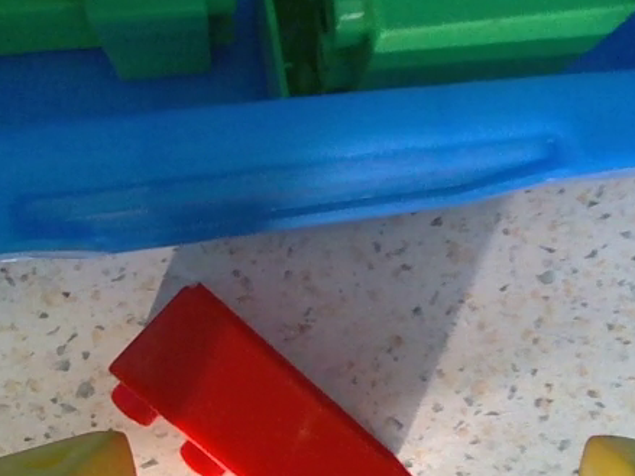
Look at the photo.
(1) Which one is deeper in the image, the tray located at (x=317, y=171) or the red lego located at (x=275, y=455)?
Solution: red lego
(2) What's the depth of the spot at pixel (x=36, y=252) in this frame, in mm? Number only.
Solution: 73
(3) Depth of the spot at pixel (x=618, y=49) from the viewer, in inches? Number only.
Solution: 3.7
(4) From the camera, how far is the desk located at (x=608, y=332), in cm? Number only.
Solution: 14.2
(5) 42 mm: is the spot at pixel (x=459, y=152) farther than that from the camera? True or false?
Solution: True.
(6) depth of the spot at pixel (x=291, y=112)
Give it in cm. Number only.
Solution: 7.4
